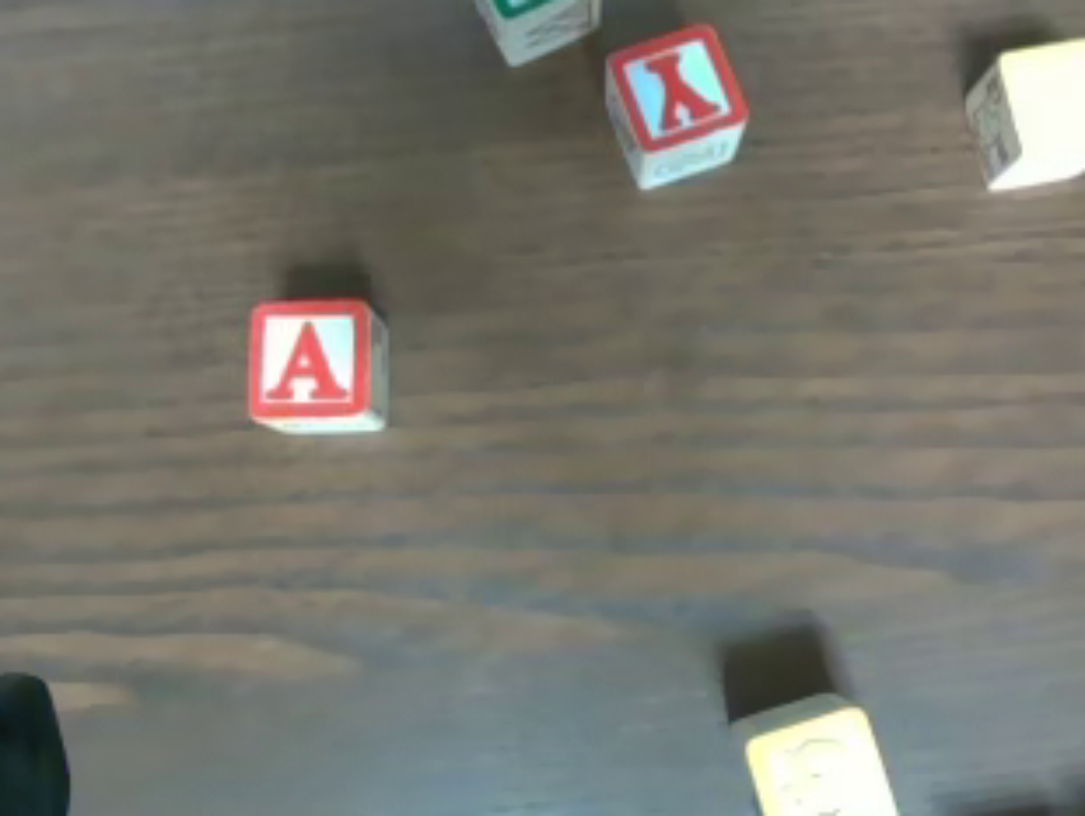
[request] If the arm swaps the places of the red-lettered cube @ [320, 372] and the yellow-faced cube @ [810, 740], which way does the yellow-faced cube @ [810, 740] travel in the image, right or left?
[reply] Left
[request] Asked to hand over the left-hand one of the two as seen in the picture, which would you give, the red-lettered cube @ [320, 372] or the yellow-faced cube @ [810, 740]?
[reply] The red-lettered cube
